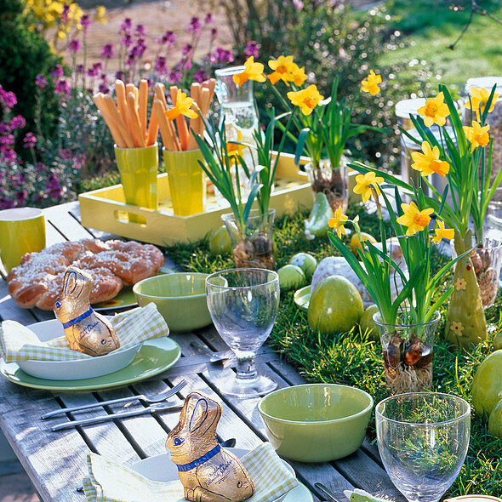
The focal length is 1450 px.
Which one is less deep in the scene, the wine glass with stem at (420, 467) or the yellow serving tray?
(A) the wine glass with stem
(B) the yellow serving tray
(A)
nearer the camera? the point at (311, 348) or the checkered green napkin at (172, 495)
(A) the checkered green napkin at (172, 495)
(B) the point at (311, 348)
(A)
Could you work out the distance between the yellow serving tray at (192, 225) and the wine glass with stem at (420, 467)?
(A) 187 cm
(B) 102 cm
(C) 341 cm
(B)
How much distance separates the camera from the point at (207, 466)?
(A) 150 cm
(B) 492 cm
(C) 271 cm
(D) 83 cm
(A)
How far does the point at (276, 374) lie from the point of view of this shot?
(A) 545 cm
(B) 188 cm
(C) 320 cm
(B)
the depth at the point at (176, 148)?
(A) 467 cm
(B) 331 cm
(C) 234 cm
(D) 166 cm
(C)
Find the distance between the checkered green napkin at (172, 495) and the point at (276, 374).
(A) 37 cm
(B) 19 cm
(A)
